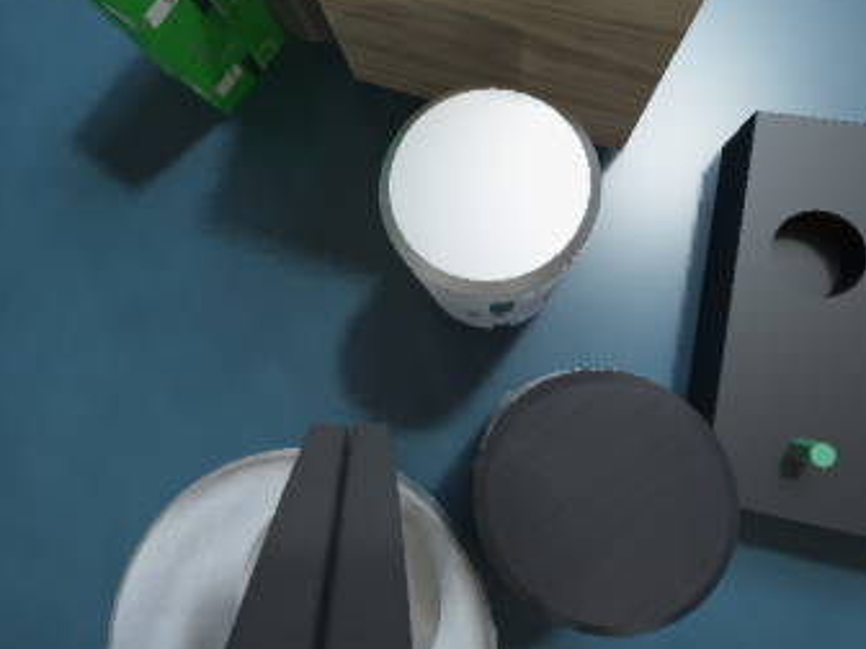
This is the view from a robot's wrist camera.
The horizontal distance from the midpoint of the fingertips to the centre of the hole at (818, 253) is 0.161 m.
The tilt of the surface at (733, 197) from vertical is 1 degree.
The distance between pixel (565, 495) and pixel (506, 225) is 0.079 m.
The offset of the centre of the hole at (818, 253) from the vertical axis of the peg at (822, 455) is 0.076 m.
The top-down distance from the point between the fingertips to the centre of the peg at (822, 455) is 0.136 m.
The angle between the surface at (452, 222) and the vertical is 90 degrees.
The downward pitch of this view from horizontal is 82 degrees.
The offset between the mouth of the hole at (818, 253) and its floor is 0.019 m.
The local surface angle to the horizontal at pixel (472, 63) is 90 degrees.
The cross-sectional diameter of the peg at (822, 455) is 0.008 m.
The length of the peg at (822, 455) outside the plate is 0.017 m.
